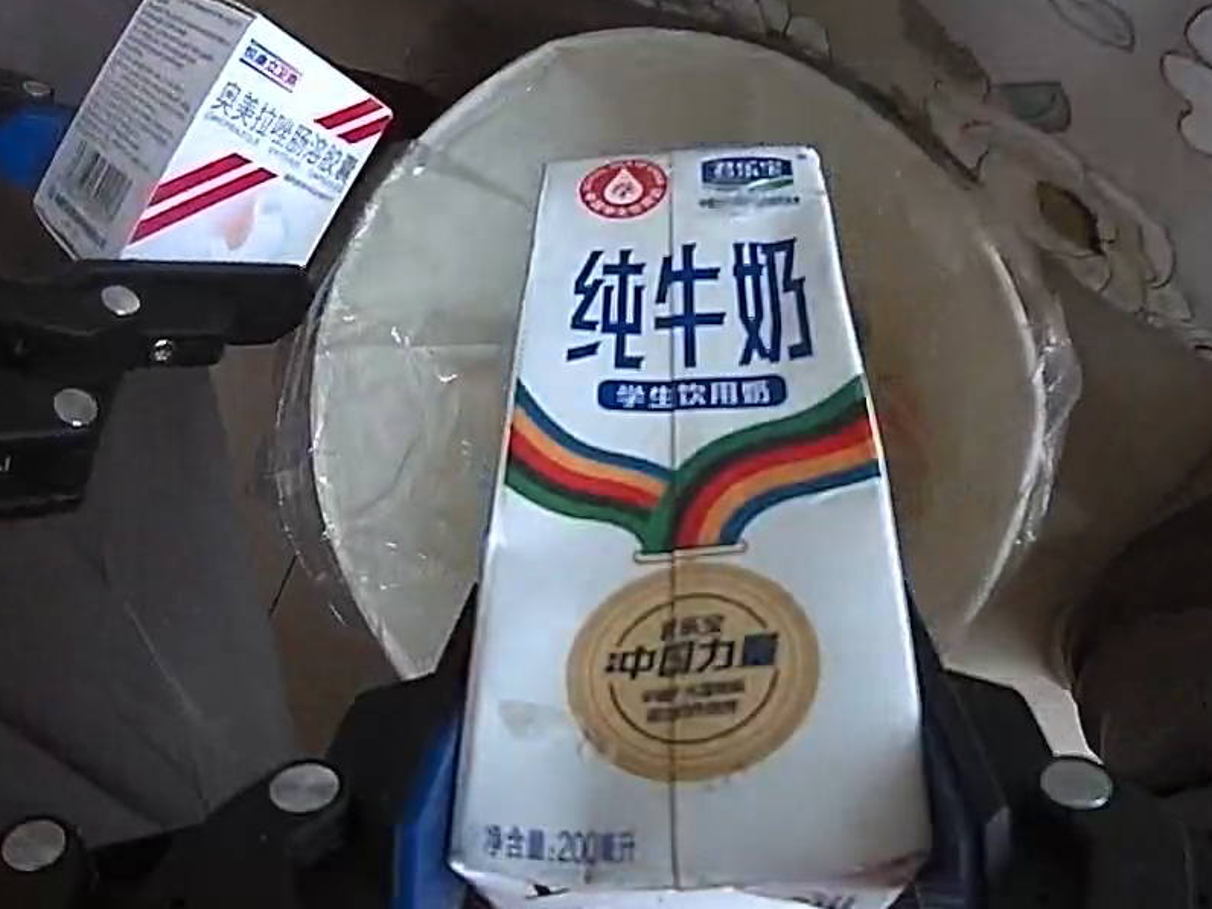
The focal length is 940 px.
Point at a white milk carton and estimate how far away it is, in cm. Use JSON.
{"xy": [692, 751], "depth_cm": 8.9}
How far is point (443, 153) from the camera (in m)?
0.327
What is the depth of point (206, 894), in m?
0.060
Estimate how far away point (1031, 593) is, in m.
0.486
